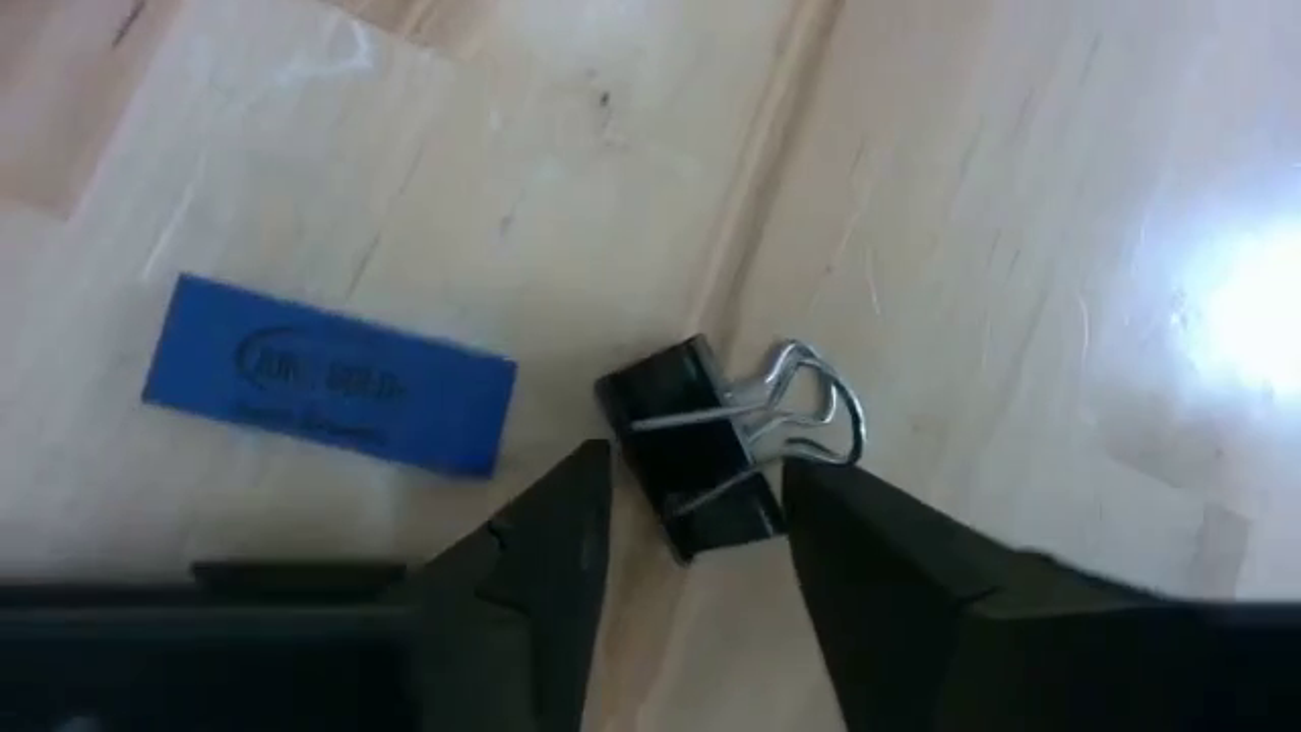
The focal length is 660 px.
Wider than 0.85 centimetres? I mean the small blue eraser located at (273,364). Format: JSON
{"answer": true}
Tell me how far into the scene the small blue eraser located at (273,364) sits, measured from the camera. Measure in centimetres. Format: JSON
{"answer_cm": 9.7}
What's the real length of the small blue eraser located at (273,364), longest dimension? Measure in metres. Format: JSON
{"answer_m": 0.050}
